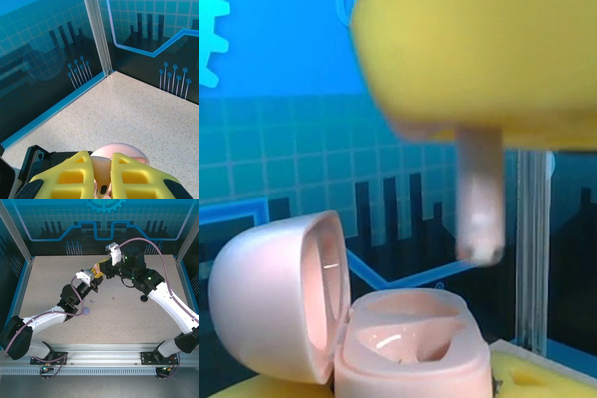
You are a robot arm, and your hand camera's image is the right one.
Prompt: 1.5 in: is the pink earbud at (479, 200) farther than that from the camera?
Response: yep

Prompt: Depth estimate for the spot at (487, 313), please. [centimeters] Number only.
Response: 81.6

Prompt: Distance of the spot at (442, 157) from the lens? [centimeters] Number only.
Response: 71.5

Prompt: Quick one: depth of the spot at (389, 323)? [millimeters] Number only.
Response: 73

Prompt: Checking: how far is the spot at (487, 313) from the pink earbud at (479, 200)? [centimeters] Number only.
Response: 78.9

